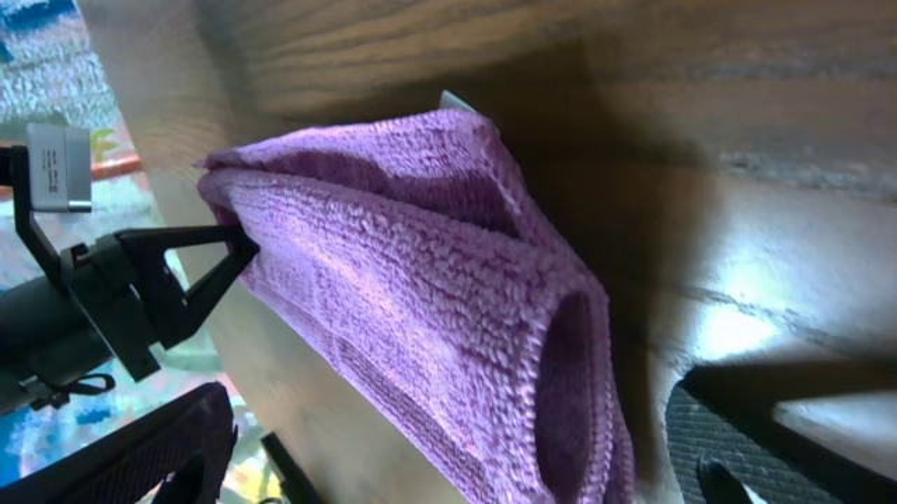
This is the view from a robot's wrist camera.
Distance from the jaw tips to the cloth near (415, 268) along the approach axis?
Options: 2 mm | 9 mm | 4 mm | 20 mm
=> 20 mm
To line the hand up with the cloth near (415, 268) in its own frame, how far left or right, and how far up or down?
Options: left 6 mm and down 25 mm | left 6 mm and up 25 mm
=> left 6 mm and up 25 mm
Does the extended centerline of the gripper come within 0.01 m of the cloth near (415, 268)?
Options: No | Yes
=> No
